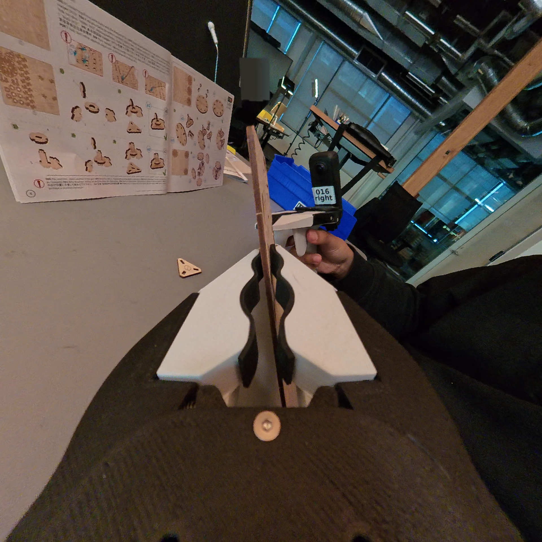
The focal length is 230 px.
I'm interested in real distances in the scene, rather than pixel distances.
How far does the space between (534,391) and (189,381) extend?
37.7 cm

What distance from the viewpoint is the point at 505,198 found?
4.760 m

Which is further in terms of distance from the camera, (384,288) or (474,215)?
(474,215)

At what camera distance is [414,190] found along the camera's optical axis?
2.633 m

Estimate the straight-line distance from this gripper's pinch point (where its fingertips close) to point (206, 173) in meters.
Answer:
0.358

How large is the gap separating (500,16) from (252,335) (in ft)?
15.367

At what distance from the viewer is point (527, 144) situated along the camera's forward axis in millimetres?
3176

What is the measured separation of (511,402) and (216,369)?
0.353 metres

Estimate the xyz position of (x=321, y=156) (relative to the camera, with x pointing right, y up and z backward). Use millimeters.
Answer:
(76, 174, -345)

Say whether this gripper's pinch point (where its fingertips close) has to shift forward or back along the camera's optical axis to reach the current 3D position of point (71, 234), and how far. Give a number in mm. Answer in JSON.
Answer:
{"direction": "forward", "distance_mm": 59}

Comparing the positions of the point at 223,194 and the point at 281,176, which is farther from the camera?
the point at 281,176

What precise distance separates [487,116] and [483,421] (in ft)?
10.450

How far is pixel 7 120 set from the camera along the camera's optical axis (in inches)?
7.22

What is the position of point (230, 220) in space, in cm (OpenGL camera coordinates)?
(-7.5, 9.3, -41.5)

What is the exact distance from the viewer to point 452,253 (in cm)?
348.2

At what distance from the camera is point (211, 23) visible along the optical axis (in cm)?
35.0

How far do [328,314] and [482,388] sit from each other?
32.8 cm

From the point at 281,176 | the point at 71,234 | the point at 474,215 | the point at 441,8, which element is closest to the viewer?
the point at 71,234

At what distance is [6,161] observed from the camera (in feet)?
0.622

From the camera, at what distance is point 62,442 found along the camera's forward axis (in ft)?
0.390

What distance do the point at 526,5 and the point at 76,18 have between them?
343.1 centimetres

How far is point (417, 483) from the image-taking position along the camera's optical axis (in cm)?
4.2

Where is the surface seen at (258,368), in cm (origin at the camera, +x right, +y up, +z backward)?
(-1.2, -9.4, -22.1)

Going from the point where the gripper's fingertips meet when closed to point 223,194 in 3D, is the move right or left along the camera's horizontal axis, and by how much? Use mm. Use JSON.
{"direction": "left", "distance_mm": 101}

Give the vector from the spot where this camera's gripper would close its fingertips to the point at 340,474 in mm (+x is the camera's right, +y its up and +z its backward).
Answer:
(13, -53, 109)

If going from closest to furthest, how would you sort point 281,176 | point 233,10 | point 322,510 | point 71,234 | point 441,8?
point 322,510 < point 71,234 < point 233,10 < point 281,176 < point 441,8

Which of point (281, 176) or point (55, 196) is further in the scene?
point (281, 176)
